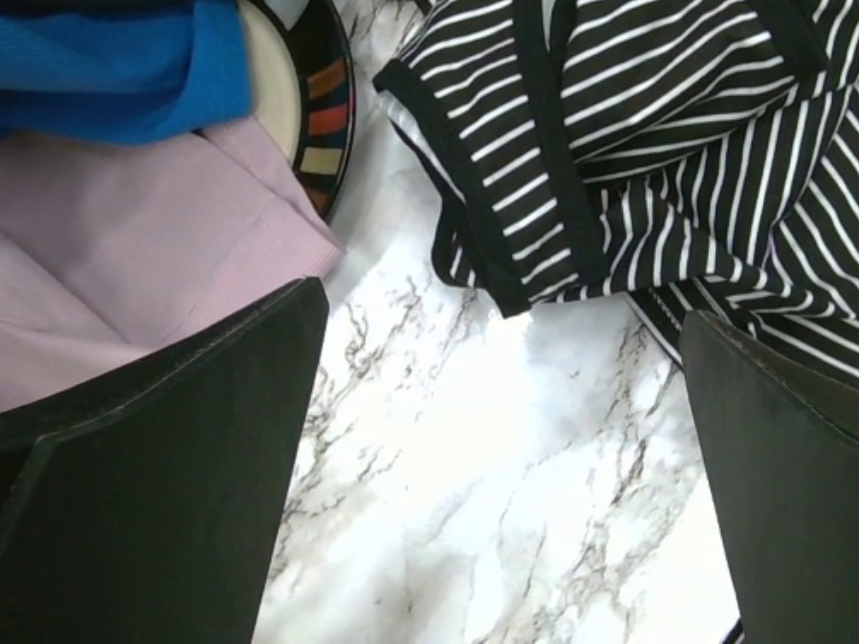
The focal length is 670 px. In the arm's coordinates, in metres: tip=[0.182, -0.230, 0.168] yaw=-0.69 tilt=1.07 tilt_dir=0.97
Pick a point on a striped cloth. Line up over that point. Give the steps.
Striped cloth: at (694, 147)
Where the gripper would land: (565, 346)
Gap right in the picture ~ 0.056 m
Gap up in the picture ~ 0.076 m
Picture right, in the arm's axes = (cos(yaw), sin(yaw)) = (cos(-0.69), sin(-0.69)) = (0.771, -0.637)
Picture up, in the arm's axes = (-sin(yaw), cos(yaw)) = (0.637, 0.771)
Move = gap right * picture right + gap up * picture up = 0.056 * (0.771, -0.637) + 0.076 * (0.637, 0.771) = (0.092, 0.023) m
Goal = tip + move = (0.182, -0.230) + (0.092, 0.023) = (0.274, -0.207) m
Distance to move = sqrt(0.092**2 + 0.023**2) = 0.095 m
Lined up before the move (within 0.02 m)? 0.095 >= 0.02, so no
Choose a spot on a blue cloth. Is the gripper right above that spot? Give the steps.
Blue cloth: at (151, 76)
Where the gripper would land: (565, 346)
Gap right in the picture ~ -0.178 m
Gap up in the picture ~ 0.119 m
Picture right, in the arm's axes = (cos(yaw), sin(yaw)) = (cos(-0.69), sin(-0.69)) = (0.771, -0.637)
Picture up, in the arm's axes = (-sin(yaw), cos(yaw)) = (0.637, 0.771)
Move = gap right * picture right + gap up * picture up = -0.178 * (0.771, -0.637) + 0.119 * (0.637, 0.771) = (-0.061, 0.205) m
Goal = tip + move = (0.182, -0.230) + (-0.061, 0.205) = (0.121, -0.025) m
Distance to move = sqrt((-0.061)**2 + 0.205**2) = 0.214 m
Lined up (within 0.02 m)? 0.214 >= 0.02, so no
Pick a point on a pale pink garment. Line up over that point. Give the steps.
Pale pink garment: at (110, 250)
Where the gripper would land: (565, 346)
Gap right in the picture ~ -0.219 m
Gap up in the picture ~ 0.047 m
Picture right, in the arm's axes = (cos(yaw), sin(yaw)) = (cos(-0.69), sin(-0.69)) = (0.771, -0.637)
Picture up, in the arm's axes = (-sin(yaw), cos(yaw)) = (0.637, 0.771)
Move = gap right * picture right + gap up * picture up = -0.219 * (0.771, -0.637) + 0.047 * (0.637, 0.771) = (-0.139, 0.176) m
Goal = tip + move = (0.182, -0.230) + (-0.139, 0.176) = (0.043, -0.054) m
Distance to move = sqrt((-0.139)**2 + 0.176**2) = 0.224 m
Lined up before the move (within 0.02 m)? 0.224 >= 0.02, so no
